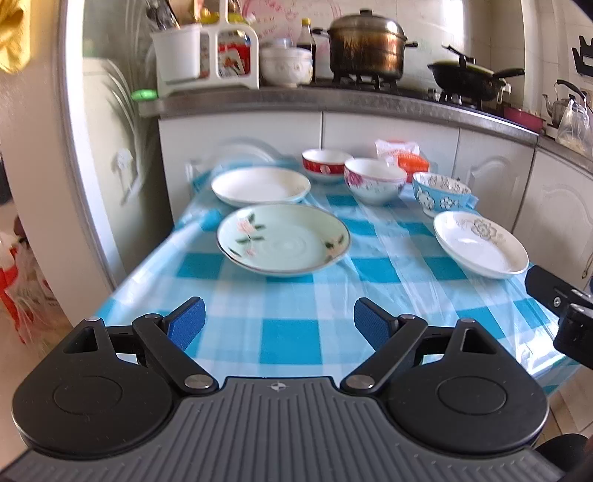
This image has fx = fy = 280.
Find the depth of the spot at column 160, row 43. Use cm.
Looks like 41.8 centimeters.
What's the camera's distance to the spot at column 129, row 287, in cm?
Roughly 27.9 centimeters from the viewpoint.
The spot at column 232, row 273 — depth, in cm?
Its depth is about 31.8 centimeters.
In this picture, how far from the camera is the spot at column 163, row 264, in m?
0.323 meters from the camera.
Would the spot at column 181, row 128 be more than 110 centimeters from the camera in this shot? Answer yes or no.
no
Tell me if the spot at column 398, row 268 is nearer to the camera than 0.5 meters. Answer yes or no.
yes
